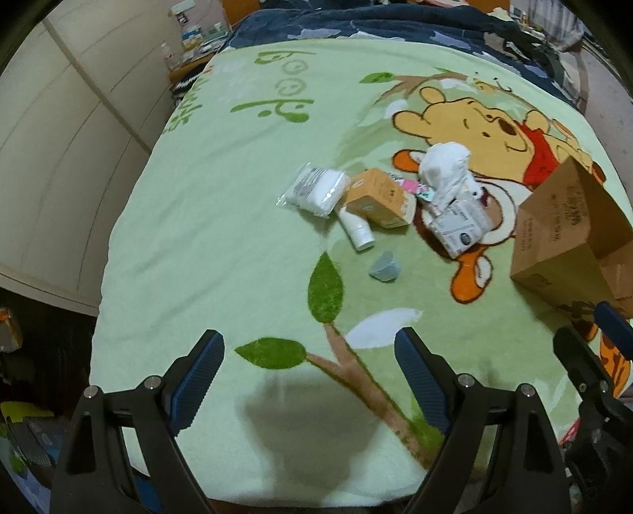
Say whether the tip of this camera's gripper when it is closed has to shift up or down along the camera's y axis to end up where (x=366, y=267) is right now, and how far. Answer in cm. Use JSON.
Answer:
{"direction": "up", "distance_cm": 3.0}

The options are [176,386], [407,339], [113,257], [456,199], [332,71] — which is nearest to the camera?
[176,386]

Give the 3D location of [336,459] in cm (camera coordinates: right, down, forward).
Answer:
(3.4, 24.5, 23.1)

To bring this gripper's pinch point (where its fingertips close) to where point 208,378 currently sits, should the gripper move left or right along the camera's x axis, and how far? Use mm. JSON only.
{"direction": "left", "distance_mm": 45}

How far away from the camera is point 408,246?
0.32 meters

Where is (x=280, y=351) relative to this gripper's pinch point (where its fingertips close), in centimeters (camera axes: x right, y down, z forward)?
(-3.8, 7.7, 16.8)

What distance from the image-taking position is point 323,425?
0.25 m

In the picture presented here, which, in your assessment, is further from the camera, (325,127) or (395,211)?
(325,127)

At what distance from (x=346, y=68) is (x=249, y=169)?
414 millimetres

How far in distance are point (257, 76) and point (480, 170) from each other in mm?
601

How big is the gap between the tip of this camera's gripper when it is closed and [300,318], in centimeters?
18.4

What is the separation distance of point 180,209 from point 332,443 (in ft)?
1.45

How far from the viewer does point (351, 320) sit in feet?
0.99

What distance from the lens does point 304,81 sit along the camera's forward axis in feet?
1.56

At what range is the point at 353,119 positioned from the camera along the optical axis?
16.14 inches

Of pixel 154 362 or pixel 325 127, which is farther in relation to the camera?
pixel 325 127

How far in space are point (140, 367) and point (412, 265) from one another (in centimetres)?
46.0

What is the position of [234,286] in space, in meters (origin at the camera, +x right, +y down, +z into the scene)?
(-0.107, 0.032, 0.334)

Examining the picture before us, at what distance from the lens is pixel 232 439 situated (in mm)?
258

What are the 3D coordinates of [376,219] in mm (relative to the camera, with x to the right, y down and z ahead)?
(90, -61, 320)

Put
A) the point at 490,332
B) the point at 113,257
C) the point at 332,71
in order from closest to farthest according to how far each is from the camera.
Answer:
the point at 490,332
the point at 113,257
the point at 332,71

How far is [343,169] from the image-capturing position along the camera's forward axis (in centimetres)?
37.3

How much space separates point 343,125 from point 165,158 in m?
0.40

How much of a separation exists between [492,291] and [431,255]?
0.11m

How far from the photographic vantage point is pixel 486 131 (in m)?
0.36

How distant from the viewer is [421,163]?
33.1cm

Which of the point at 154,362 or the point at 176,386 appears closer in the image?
the point at 176,386
